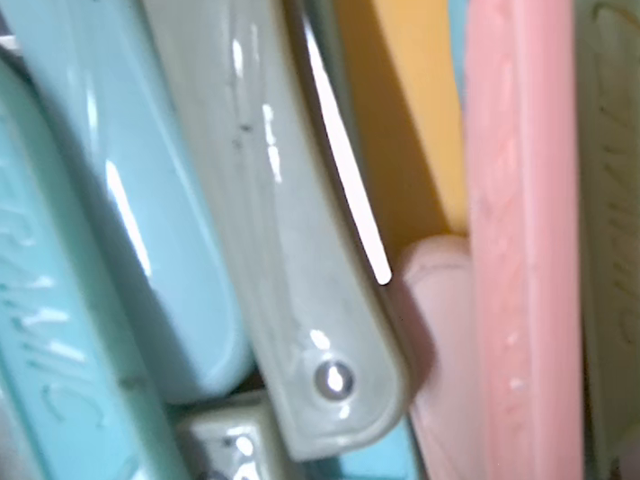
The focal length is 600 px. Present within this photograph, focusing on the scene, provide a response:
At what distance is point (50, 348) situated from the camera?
0.10 metres

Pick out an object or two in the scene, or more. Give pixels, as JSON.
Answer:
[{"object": "pink fruit knife", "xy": [521, 147]}]

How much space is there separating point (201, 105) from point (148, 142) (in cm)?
1.2

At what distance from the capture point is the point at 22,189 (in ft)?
0.34

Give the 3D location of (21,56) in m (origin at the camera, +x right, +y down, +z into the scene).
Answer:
(-0.041, -0.026, 0.107)

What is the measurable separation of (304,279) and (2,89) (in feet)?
0.16

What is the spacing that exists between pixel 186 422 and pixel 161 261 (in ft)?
0.08

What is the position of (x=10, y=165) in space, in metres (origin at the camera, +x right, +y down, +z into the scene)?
(-0.041, -0.010, 0.104)

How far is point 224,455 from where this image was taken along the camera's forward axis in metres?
0.10

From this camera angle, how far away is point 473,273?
0.281ft

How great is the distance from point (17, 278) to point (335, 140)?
49 millimetres

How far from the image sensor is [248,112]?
0.295 feet

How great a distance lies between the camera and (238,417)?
10.2 centimetres

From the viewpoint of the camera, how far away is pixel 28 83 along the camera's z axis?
0.353ft

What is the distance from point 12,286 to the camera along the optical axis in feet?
0.35
